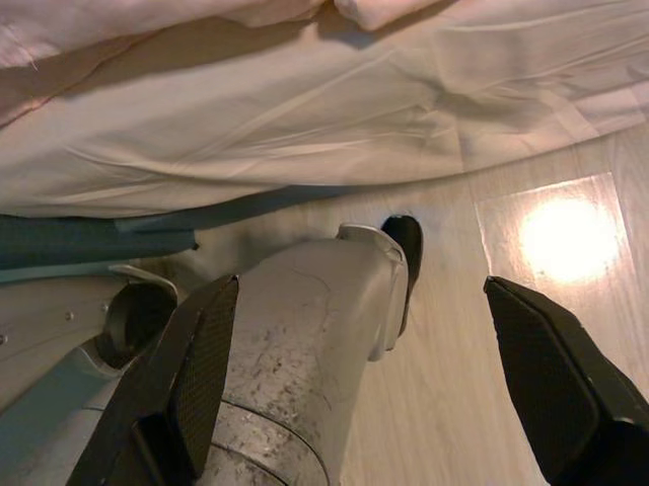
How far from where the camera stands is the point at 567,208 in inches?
23.02

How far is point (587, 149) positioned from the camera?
1.878ft

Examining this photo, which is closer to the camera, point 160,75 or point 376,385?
point 160,75

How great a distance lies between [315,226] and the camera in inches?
26.42

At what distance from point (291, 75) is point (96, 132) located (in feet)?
0.42

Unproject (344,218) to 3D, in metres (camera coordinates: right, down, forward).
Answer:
(0.032, -0.031, 0.661)

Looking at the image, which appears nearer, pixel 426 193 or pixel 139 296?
pixel 139 296

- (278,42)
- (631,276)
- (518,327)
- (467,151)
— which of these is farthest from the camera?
(631,276)

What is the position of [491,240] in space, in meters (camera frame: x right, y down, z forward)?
(0.249, 0.005, 0.608)

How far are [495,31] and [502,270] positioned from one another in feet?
1.45

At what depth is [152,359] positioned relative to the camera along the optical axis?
0.07 m

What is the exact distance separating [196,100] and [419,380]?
546mm

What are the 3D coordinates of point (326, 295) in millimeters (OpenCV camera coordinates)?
(1, 26, 186)

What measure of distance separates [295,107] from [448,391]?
0.53m

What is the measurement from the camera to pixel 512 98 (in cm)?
30.3

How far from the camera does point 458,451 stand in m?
0.61

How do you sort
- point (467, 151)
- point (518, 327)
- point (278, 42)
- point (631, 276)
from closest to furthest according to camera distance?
point (518, 327) → point (278, 42) → point (467, 151) → point (631, 276)

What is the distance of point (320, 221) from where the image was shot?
0.67 meters

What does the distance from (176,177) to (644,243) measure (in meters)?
0.60

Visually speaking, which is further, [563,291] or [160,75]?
[563,291]

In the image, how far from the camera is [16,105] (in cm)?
23.1

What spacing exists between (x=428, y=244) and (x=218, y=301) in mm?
567

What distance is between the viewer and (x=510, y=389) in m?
0.10
